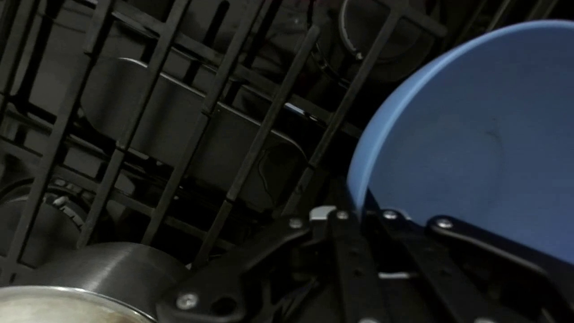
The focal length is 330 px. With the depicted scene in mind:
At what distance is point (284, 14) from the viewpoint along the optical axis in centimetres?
29.6

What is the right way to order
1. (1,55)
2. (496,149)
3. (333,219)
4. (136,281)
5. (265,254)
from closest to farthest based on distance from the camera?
1. (265,254)
2. (333,219)
3. (496,149)
4. (136,281)
5. (1,55)

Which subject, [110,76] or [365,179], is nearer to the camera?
[365,179]

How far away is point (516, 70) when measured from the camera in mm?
158

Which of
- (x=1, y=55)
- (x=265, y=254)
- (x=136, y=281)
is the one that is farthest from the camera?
(x=1, y=55)

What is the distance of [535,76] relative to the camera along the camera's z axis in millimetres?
162

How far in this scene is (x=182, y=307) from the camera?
0.082 m

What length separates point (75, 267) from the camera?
0.745ft

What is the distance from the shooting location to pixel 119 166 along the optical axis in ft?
0.918

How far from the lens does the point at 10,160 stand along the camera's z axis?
31.5 cm

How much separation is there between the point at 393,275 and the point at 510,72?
12.6 cm

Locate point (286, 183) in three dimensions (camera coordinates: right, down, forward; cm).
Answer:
(-0.3, 2.0, 32.9)

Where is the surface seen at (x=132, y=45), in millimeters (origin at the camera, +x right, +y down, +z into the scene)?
(-137, -103, 288)

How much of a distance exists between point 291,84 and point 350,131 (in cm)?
6.7

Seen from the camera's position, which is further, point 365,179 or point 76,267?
point 76,267

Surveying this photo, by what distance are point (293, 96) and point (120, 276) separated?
18.6cm

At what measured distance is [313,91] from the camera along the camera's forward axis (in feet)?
1.043

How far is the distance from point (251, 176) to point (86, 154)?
157 millimetres

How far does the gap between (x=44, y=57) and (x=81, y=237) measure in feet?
0.539

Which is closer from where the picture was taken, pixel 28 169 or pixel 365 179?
pixel 365 179

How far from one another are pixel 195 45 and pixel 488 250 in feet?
0.799

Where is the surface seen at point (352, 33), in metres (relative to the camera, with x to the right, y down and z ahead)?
(0.058, -0.120, 0.304)

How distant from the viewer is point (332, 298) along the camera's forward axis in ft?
0.286
